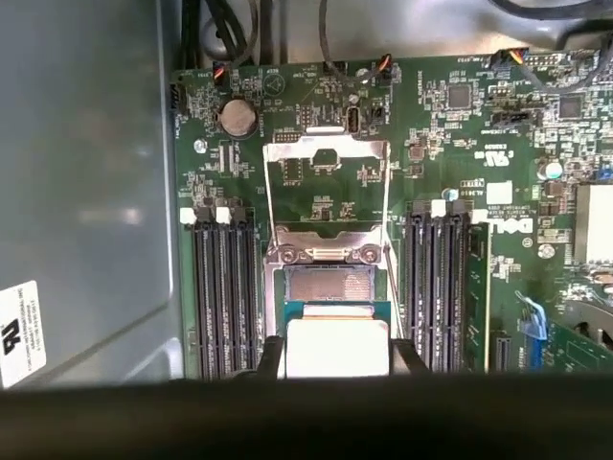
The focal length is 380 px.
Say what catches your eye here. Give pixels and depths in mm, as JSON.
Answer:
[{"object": "cpu cover", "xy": [368, 147], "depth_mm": 211}]

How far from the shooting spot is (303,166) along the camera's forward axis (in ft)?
0.707

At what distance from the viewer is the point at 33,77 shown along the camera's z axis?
0.118 m

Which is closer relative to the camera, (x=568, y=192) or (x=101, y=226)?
(x=101, y=226)

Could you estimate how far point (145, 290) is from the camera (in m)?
0.193

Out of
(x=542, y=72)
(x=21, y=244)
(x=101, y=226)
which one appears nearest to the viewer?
(x=21, y=244)

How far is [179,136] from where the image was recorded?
0.724 ft

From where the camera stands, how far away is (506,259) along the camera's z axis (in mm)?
211

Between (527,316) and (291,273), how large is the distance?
0.136 meters

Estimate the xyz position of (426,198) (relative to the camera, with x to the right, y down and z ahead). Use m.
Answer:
(0.067, -0.020, 0.211)

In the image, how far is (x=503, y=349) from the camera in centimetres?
20.6

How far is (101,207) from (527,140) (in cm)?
21.5

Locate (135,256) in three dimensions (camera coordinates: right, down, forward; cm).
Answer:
(-8.4, 1.1, 18.5)

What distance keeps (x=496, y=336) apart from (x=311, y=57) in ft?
0.630

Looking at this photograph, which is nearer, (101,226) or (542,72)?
(101,226)

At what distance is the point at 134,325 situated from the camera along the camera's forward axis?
0.599 ft

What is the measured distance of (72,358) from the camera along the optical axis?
0.459 feet

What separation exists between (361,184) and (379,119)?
0.120 feet
